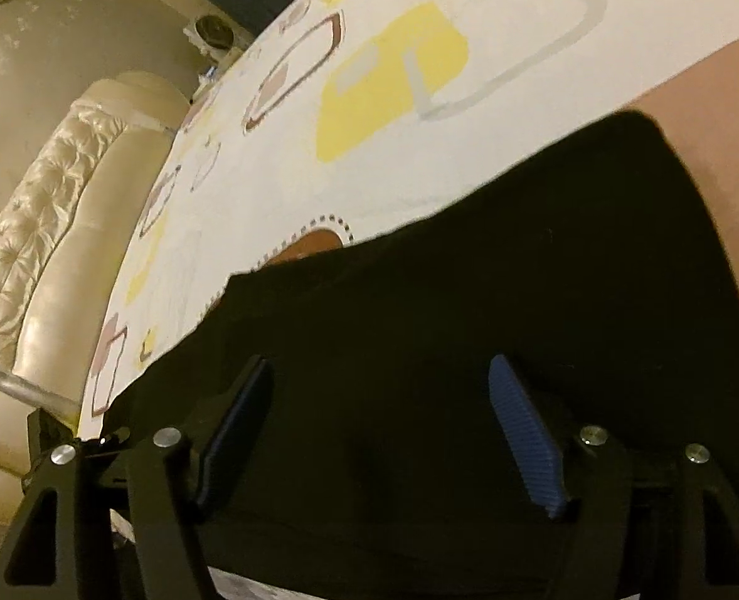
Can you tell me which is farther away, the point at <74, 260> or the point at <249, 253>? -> The point at <74, 260> is the farther one.
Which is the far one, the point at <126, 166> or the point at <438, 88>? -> That would be the point at <126, 166>.
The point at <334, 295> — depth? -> Close to 20.7 cm.
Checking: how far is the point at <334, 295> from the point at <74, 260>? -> Somewhere around 126.0 cm.
